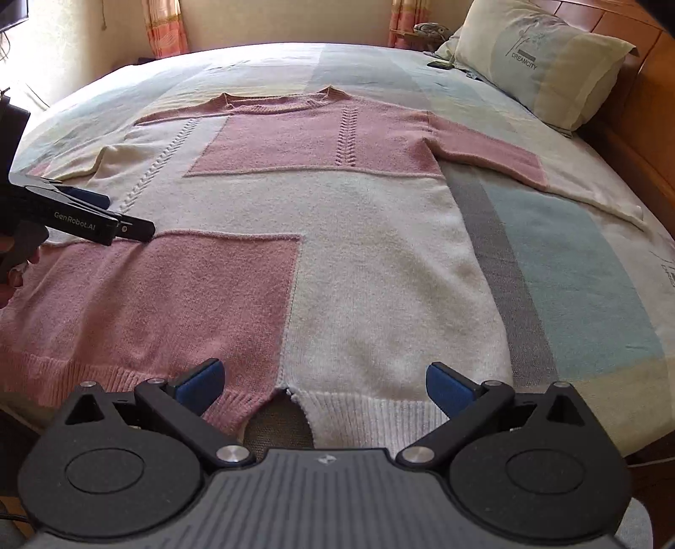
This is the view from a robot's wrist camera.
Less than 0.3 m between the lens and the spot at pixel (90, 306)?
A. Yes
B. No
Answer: A
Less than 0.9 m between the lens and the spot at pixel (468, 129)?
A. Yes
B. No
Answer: A
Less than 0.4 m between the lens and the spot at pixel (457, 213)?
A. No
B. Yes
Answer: B
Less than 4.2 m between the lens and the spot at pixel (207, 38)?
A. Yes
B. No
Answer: A
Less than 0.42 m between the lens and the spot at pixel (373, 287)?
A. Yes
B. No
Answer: A
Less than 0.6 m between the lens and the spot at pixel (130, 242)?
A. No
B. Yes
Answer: B
